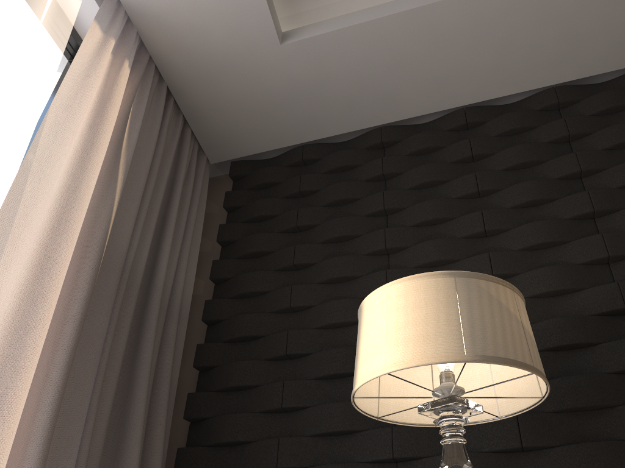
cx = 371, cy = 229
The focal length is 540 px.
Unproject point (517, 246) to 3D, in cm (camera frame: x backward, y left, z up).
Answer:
(-200, -55, -7)

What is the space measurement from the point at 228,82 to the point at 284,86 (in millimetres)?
244

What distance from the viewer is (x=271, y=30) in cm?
214

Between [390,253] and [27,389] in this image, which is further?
[390,253]

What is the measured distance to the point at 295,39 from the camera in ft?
7.20

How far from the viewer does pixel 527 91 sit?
254 cm

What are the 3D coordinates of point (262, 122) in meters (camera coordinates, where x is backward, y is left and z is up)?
(-2.54, 0.51, 0.50)

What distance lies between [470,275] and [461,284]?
37 mm

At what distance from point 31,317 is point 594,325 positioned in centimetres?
166

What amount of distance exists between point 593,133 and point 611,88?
0.92 ft

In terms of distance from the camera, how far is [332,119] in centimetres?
253

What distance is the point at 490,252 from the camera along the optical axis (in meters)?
2.00

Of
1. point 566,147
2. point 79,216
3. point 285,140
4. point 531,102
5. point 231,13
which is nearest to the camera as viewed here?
point 79,216

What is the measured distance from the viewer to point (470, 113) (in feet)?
8.01

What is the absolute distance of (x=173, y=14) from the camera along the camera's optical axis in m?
2.08

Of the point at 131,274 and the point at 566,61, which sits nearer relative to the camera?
the point at 131,274

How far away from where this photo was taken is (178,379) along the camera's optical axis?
2.20 m

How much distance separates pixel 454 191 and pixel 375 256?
0.43 metres

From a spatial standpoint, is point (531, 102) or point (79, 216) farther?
point (531, 102)

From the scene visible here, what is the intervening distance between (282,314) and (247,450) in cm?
53

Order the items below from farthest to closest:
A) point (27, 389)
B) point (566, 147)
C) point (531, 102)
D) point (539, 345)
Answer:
1. point (531, 102)
2. point (566, 147)
3. point (539, 345)
4. point (27, 389)

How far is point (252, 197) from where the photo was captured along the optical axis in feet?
8.50

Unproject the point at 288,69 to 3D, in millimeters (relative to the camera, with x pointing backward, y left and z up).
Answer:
(-2299, 355, 681)
